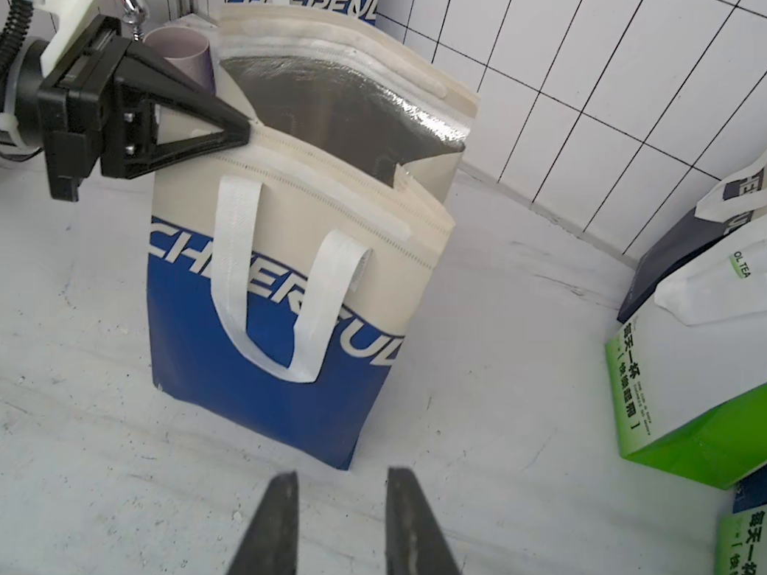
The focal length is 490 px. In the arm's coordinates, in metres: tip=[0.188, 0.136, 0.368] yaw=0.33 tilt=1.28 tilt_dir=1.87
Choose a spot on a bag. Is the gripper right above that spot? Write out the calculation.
Bag: at (292, 295)
Going straight down, the gripper lands: below the picture
Gap right in the picture ≈ -0.017 m
Gap up in the picture ≈ 0.169 m
Picture right, in the arm's axes = (cos(yaw), sin(yaw)) = (cos(0.33), sin(0.33)) = (0.946, 0.324)
Picture up, in the arm's axes = (-sin(yaw), cos(yaw)) = (-0.324, 0.946)
Move = gap right × picture right + gap up × picture up = -0.017 × (0.946, 0.324) + 0.169 × (-0.324, 0.946) = (-0.071, 0.154) m
New position = tip + move = (0.188, 0.136) + (-0.071, 0.154) = (0.117, 0.290) m
Length of the move = √((-0.071)² + 0.154²) = 0.170 m
Lined up (within 0.02 m)? 0.170 ≥ 0.02, so no
